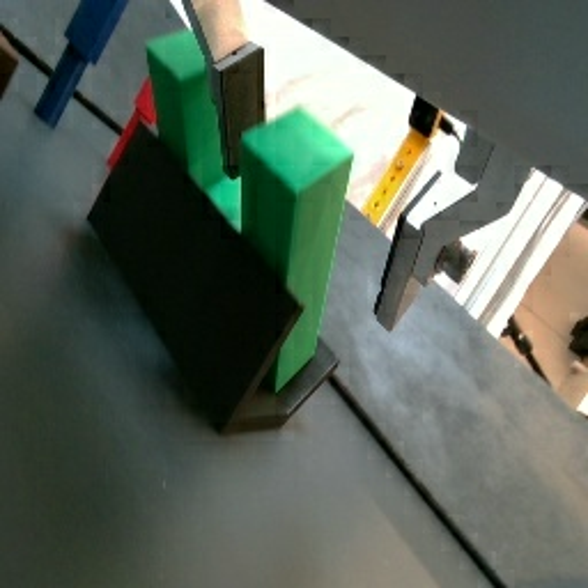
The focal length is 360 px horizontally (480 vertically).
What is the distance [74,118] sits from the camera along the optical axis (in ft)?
1.13

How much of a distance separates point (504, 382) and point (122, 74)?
54.2 centimetres

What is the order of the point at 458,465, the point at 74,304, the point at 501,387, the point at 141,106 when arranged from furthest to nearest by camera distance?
1. the point at 501,387
2. the point at 458,465
3. the point at 141,106
4. the point at 74,304

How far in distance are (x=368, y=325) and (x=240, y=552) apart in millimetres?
321

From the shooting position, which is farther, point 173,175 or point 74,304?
point 173,175

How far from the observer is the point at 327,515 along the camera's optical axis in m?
0.16

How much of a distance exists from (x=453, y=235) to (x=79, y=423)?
0.10 metres

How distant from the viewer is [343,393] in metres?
0.35

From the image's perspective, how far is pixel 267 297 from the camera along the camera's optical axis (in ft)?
0.45

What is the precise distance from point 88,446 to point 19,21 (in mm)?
415

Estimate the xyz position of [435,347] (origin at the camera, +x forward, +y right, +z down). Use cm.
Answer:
(40.1, 16.6, 4.3)

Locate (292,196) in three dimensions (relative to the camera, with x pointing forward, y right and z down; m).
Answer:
(0.118, 0.002, -0.025)

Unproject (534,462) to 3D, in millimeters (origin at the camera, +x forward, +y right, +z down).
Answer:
(343, 238, 120)

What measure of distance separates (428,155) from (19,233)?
1.816ft

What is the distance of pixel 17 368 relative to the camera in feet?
0.29

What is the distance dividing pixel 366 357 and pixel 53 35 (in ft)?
1.39

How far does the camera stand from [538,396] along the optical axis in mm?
390

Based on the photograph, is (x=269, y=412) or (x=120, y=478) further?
(x=269, y=412)

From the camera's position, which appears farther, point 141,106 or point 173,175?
point 141,106

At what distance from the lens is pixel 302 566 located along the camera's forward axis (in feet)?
0.38

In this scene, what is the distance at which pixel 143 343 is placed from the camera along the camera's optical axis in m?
0.14

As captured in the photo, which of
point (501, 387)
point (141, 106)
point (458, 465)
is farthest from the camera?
point (501, 387)

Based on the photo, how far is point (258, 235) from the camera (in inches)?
5.54
